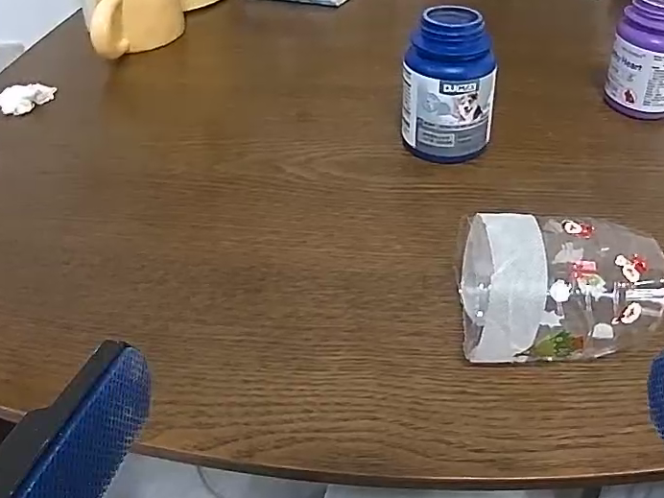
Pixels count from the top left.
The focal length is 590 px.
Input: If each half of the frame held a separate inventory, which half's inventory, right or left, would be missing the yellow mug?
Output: right
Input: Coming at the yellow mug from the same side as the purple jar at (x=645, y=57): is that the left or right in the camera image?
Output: right
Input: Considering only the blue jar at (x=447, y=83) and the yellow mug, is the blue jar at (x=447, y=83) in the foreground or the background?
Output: the foreground
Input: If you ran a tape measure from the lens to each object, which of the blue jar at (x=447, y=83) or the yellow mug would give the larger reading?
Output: the yellow mug
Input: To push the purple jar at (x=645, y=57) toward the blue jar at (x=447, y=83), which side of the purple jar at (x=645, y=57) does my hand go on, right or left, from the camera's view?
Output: right
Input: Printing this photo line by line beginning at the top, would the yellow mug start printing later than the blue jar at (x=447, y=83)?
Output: no
